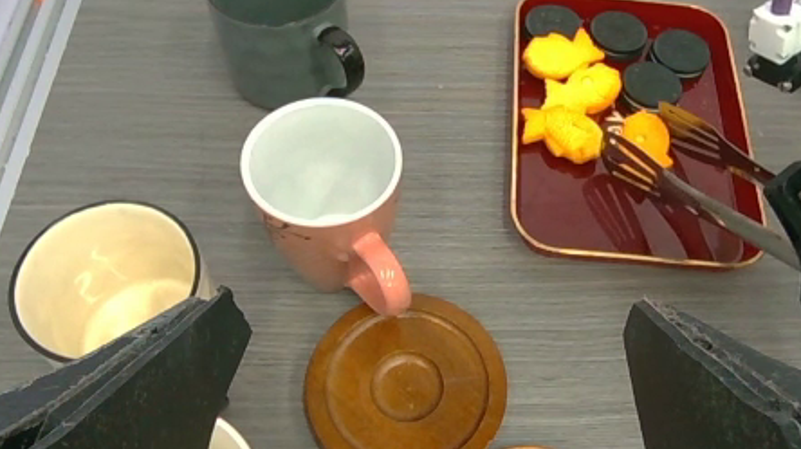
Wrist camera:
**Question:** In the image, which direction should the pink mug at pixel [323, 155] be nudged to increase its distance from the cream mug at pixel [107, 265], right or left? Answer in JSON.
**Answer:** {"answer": "right"}

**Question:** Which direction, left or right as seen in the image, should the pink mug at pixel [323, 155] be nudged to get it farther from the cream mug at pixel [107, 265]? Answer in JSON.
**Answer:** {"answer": "right"}

